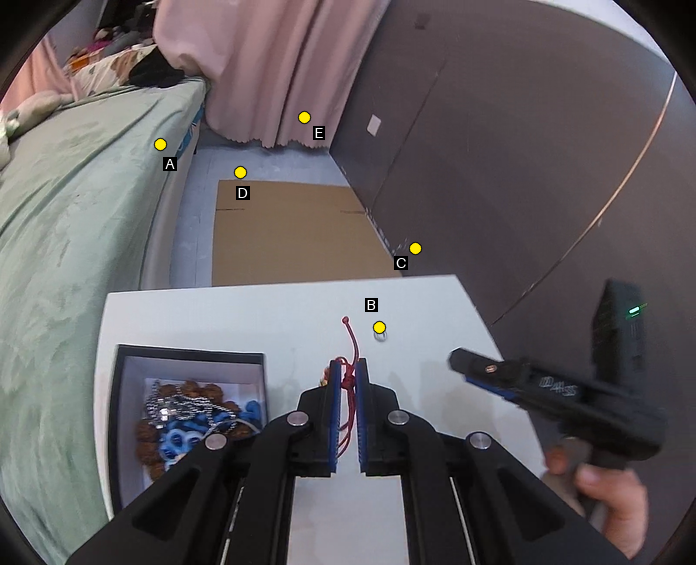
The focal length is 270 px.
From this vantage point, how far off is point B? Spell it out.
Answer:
twenty-seven centimetres
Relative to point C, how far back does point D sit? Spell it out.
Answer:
nineteen centimetres
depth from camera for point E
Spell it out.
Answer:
one hundred twenty-three centimetres
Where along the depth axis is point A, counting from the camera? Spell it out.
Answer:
forty centimetres
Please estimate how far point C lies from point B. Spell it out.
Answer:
seventy-four centimetres
